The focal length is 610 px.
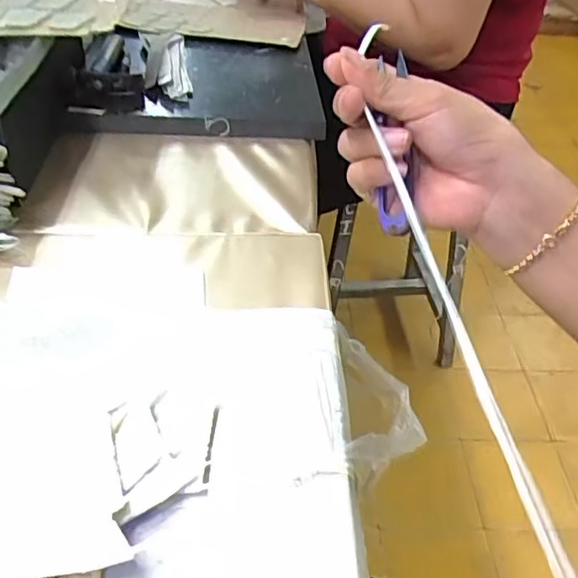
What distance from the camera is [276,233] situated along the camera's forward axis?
0.547 meters

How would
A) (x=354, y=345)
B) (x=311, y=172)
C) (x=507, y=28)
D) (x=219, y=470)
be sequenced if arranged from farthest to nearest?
(x=507, y=28) → (x=311, y=172) → (x=354, y=345) → (x=219, y=470)

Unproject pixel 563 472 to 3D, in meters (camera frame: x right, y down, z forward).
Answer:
(0.557, 0.373, 1.237)

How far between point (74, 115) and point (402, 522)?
91.0cm

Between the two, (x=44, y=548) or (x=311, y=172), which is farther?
(x=311, y=172)

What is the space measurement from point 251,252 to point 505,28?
0.659m

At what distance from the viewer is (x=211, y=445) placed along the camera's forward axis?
14.69 inches

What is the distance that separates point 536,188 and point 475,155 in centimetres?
3.6

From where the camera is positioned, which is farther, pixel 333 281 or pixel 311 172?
pixel 333 281

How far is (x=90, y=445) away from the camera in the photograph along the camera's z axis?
0.356 meters

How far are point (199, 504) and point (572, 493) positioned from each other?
108.7 centimetres

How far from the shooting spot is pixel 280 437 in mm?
382

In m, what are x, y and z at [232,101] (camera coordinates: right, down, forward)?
(-0.067, -0.222, 0.720)

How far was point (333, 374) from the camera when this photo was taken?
425mm

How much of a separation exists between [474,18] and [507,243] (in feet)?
2.201

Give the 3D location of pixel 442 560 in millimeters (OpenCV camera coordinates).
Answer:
(285, 505, 1133)

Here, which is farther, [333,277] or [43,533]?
[333,277]

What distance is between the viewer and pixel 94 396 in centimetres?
39.4

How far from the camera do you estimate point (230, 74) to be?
2.514ft

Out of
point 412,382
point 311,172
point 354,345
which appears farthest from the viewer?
point 412,382

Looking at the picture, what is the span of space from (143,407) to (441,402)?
1.126m

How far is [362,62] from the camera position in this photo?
32.0 cm

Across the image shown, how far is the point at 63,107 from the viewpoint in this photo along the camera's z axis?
662mm
